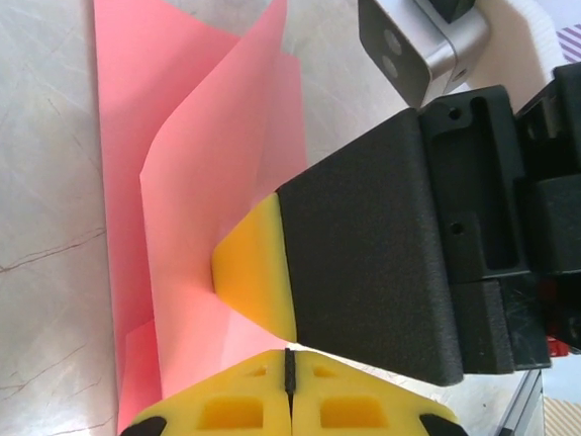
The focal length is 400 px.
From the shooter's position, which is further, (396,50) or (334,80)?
(334,80)

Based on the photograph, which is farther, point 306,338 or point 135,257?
point 135,257

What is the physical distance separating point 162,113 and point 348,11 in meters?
0.140

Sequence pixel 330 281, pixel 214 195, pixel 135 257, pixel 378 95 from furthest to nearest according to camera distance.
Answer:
pixel 378 95 → pixel 214 195 → pixel 135 257 → pixel 330 281

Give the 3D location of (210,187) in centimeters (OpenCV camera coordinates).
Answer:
(-2.8, -1.1, 14.0)

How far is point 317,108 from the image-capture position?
0.634 ft

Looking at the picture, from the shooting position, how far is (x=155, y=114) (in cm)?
12.7

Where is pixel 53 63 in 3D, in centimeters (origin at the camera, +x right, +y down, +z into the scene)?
(-6.3, -4.1, 10.5)

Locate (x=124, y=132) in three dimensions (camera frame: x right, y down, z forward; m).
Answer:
(-0.050, -0.026, 0.119)

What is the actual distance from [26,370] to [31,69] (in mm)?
76

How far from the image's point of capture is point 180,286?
5.01 inches

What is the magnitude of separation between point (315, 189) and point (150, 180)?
5.9 centimetres

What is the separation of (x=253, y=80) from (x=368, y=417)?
0.131 m

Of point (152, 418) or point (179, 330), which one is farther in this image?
point (179, 330)

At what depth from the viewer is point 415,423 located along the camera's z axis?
59mm

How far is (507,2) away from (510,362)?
98mm

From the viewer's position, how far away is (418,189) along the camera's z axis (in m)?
0.085

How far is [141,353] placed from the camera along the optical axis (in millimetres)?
120

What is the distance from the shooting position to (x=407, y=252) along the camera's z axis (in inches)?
3.30

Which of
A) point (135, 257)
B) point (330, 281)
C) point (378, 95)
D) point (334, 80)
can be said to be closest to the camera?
point (330, 281)

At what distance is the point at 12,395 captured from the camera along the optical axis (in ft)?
0.310

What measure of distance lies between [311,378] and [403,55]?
0.106 m

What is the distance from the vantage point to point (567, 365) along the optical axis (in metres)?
0.572
